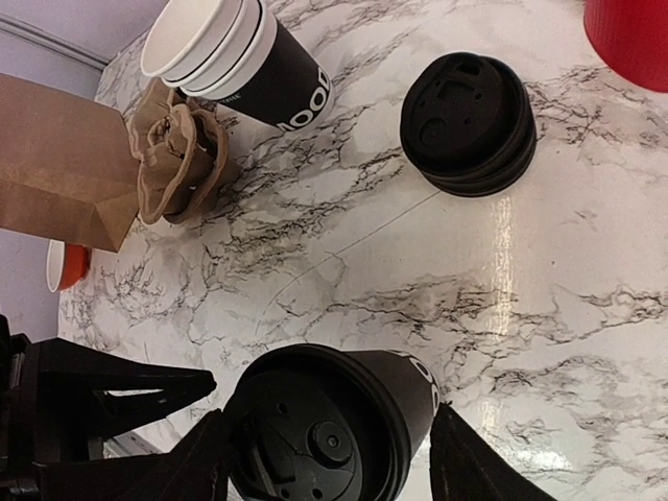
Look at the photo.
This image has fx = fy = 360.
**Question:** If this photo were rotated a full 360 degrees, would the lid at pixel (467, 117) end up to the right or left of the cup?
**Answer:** right

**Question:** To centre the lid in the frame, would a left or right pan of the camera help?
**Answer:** right

